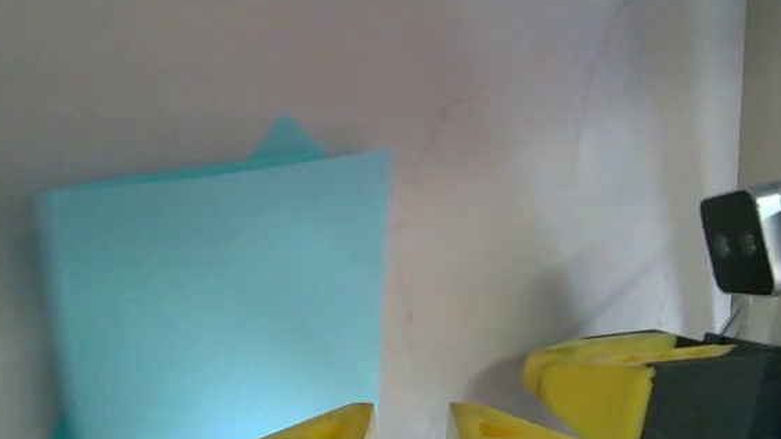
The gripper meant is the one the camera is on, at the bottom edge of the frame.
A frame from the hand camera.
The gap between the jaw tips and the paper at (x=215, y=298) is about 76 mm.
